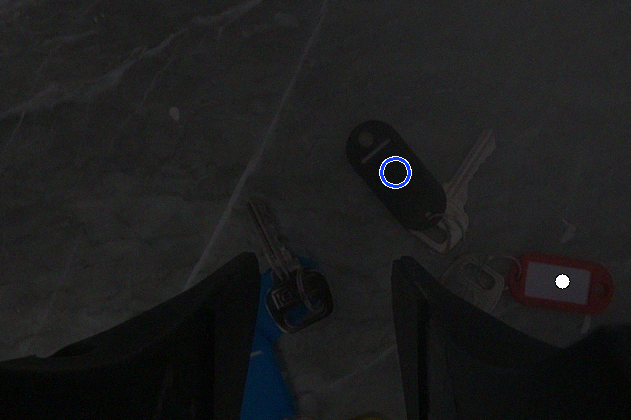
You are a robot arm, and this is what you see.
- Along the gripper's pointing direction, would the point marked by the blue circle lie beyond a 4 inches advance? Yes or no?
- No.
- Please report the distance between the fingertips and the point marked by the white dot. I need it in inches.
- 4.1 inches.
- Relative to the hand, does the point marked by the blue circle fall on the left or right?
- Right.
